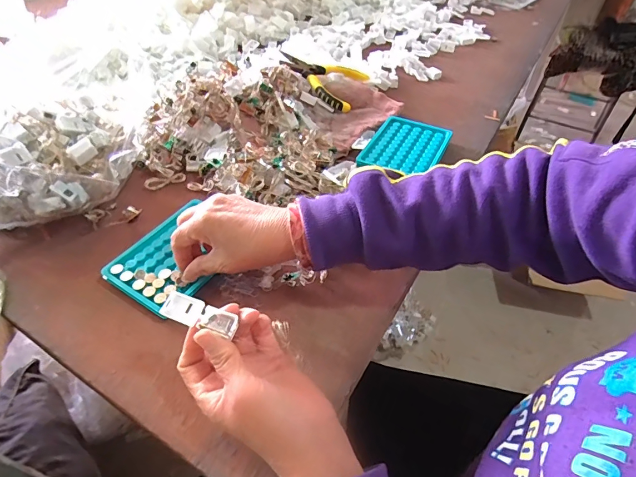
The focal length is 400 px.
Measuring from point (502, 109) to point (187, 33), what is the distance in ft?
1.92

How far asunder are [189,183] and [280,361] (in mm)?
286

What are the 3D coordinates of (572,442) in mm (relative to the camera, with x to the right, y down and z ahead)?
(139, 112, 216)

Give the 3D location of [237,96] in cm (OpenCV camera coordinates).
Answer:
(-11.3, -19.8, 55.0)

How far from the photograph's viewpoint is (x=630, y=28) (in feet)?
5.22

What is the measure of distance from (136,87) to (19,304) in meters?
0.43

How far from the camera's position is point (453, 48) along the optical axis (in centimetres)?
81.1

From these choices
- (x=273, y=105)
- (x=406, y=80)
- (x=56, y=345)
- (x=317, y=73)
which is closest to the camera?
(x=56, y=345)

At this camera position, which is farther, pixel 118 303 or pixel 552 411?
pixel 118 303

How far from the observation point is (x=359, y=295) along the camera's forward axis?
388mm

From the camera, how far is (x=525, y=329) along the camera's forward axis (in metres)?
1.18

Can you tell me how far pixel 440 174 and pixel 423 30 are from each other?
2.170ft

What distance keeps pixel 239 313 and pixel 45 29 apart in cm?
73.5

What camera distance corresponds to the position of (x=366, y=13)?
91.0cm

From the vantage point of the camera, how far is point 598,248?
0.27 metres

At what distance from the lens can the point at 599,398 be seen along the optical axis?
0.22 metres

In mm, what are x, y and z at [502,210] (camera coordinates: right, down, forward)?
(141, -22, 303)

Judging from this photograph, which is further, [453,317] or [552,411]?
[453,317]

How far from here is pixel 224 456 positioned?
0.957ft

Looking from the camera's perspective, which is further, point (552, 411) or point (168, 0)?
point (168, 0)

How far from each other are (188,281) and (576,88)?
2693 millimetres

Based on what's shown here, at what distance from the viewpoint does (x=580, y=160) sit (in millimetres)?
274

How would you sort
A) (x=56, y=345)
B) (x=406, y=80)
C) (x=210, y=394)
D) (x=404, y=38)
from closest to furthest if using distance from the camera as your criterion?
(x=210, y=394), (x=56, y=345), (x=406, y=80), (x=404, y=38)
